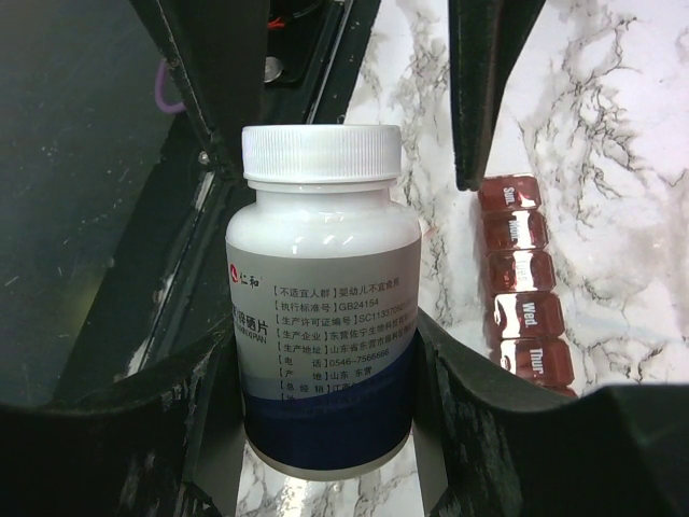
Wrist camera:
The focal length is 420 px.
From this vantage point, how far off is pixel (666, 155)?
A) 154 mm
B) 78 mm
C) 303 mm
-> C
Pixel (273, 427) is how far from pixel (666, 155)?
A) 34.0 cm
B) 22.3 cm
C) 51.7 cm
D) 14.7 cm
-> A
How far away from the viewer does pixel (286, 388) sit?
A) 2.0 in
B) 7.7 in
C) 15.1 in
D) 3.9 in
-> D
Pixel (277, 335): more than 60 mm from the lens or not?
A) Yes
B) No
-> A
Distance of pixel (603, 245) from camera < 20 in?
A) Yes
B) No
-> A
